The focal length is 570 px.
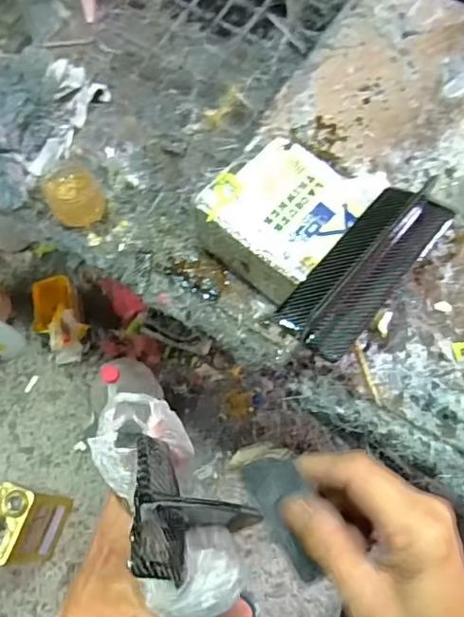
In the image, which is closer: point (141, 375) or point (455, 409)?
point (455, 409)

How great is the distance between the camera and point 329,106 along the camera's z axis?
902mm

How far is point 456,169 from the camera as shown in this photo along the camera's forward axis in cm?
84.0

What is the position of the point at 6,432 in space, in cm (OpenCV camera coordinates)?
(-60.5, 33.5, 146.8)

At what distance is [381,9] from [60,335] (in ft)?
3.084

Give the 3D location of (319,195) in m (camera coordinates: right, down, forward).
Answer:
(0.108, -0.137, 0.725)

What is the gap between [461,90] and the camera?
2.898 ft

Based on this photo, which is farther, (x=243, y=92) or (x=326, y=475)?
(x=243, y=92)

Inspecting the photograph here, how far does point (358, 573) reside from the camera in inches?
10.07

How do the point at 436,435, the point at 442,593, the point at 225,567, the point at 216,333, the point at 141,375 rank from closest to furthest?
the point at 442,593 → the point at 225,567 → the point at 436,435 → the point at 216,333 → the point at 141,375

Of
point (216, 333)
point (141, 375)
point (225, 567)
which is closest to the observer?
point (225, 567)

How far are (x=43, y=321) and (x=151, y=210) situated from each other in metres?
0.738

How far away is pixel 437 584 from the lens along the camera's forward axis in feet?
0.798

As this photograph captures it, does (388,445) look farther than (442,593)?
Yes

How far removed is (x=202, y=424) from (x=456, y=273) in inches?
32.18

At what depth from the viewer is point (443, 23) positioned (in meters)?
0.943

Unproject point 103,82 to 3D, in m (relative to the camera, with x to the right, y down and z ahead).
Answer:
(-0.207, -0.358, 0.944)

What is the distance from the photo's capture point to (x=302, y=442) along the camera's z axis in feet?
4.548

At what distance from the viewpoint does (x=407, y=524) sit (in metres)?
0.246

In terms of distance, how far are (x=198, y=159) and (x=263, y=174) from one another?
19.6 centimetres

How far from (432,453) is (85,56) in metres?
0.819

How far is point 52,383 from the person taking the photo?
4.956 ft

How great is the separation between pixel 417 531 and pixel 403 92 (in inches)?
31.32
